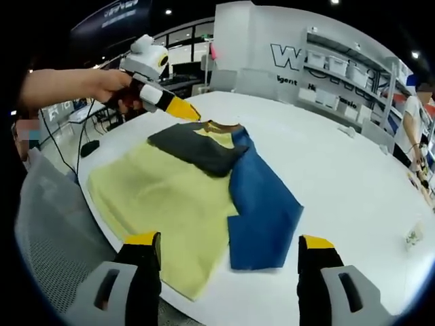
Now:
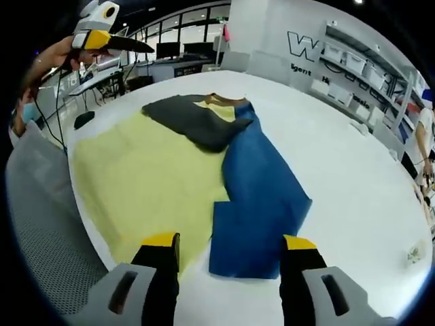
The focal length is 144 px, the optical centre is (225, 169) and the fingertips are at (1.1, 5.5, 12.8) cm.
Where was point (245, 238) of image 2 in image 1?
[255, 240]
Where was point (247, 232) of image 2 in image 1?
[256, 236]
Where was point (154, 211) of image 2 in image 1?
[179, 228]
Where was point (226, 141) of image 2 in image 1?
[229, 167]
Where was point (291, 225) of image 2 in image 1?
[288, 226]
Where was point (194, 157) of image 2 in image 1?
[203, 182]
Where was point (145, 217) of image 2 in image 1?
[171, 234]
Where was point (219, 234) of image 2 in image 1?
[235, 240]
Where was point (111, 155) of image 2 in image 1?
[125, 182]
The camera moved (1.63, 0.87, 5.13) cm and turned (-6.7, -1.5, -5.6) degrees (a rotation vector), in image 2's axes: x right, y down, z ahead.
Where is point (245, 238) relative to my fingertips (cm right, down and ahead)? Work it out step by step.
Match in image 1: (255, 240)
Lens distortion: too large to triangulate
Depth ≈ 14.0 cm
Right of the camera ≈ 2.2 cm
Down from the camera ≈ 7.3 cm
Offset = (right, down, depth) − fingertips = (2.2, 7.3, 14.0) − (1.1, 5.5, 12.8) = (1.1, 1.8, 1.2) cm
Between the fingers? no
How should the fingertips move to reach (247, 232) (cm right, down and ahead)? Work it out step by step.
Match in image 1: (256, 236)
Lens distortion: too large to triangulate
Depth ≈ 14.6 cm
Right of the camera ≈ 2.4 cm
Down from the camera ≈ 6.8 cm
Offset = (right, down, depth) − fingertips = (2.4, 6.8, 14.6) − (1.1, 5.5, 12.8) = (1.3, 1.3, 1.8) cm
Between the fingers? no
